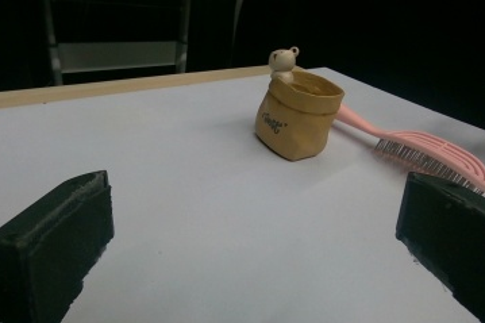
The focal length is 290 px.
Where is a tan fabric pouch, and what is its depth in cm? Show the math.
Pixel: (299, 108)
Opposite edges: (262, 102), (330, 127)
Apparent size = √((330 - 262)² + (127 - 102)²) = 72 px
Real size ≈ 7.8 cm
Depth = focal length × real size / apparent size = 290 × 7.8 / 72 = 31.4 cm
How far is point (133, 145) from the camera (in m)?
0.296
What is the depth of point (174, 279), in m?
0.185
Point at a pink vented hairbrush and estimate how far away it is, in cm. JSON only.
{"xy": [434, 157], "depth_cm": 31.5}
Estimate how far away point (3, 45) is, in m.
1.147
